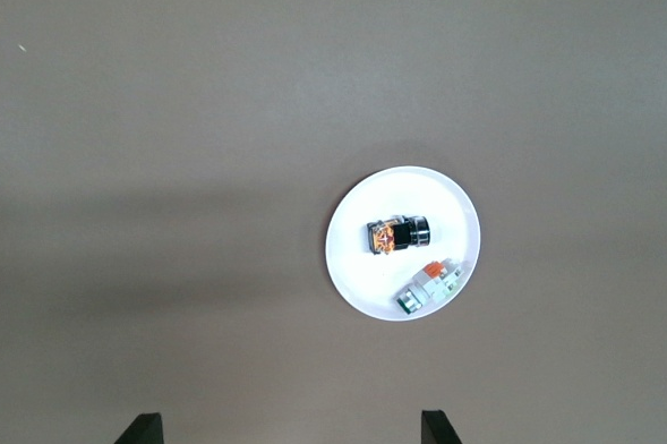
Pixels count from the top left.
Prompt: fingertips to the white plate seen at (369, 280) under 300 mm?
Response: no

